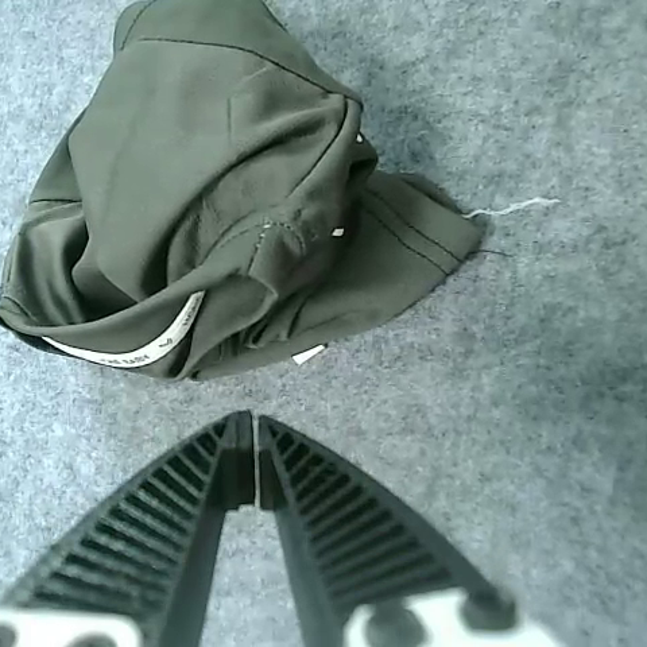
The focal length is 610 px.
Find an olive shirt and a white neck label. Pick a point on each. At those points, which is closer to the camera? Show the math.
Olive shirt: at (209, 204), depth ≈ 18.4 cm
White neck label: at (121, 357), depth ≈ 21.5 cm
Comparison: 18.4 < 21.5
Closer: olive shirt
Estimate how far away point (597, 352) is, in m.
0.201
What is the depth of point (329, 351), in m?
0.239
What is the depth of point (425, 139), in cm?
23.6
